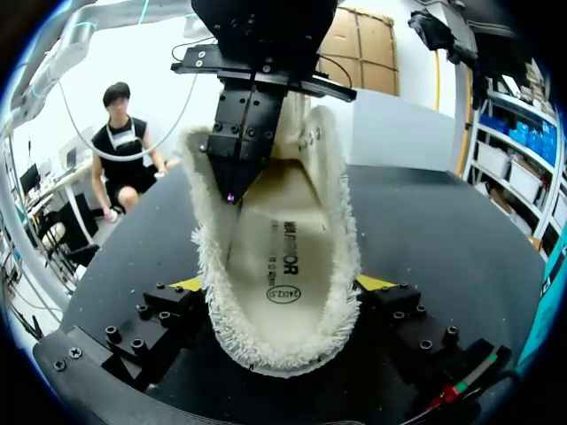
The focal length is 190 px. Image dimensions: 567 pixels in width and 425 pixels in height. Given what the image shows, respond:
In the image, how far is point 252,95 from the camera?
0.355 ft

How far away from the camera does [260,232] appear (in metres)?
0.133

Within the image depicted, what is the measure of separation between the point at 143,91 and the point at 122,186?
1084 millimetres

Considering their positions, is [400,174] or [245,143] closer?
[245,143]

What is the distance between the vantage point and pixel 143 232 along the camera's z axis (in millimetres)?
166

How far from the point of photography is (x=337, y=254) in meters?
0.083

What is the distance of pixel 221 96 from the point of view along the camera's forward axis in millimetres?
105

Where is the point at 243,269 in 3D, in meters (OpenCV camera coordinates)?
(-0.024, 0.036, 0.108)

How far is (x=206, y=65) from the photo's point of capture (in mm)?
90

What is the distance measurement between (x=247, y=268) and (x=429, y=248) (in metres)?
0.163

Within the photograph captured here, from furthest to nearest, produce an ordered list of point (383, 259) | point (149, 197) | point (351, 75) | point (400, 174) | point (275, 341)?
1. point (351, 75)
2. point (400, 174)
3. point (149, 197)
4. point (383, 259)
5. point (275, 341)

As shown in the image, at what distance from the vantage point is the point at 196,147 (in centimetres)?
10.6

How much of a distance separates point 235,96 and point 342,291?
12.9 centimetres

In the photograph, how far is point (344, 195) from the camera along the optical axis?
9.2 centimetres

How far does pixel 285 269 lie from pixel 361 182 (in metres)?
0.205

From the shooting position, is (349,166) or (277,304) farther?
(349,166)

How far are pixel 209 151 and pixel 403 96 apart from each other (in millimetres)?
1801

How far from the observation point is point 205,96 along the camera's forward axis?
1248mm

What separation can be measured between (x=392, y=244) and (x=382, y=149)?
0.237 m

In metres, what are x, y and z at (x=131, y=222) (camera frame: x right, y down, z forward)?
(-0.194, 0.016, 0.183)

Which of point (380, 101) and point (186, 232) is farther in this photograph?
point (380, 101)

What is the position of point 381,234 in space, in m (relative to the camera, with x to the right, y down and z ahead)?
(0.093, 0.023, 0.161)

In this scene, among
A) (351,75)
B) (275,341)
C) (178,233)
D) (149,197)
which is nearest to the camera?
(275,341)
